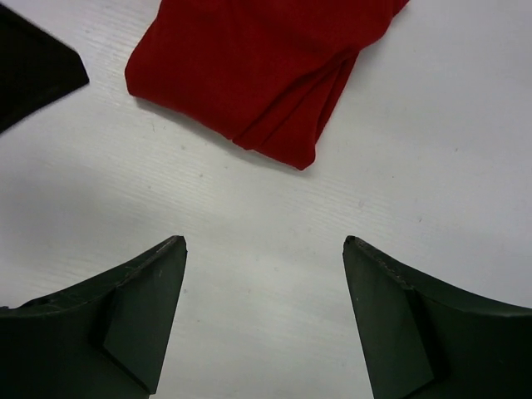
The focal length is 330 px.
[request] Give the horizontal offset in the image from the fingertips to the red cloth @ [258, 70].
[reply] left 0.4 cm
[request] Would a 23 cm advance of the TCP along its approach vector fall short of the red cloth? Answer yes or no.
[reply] no
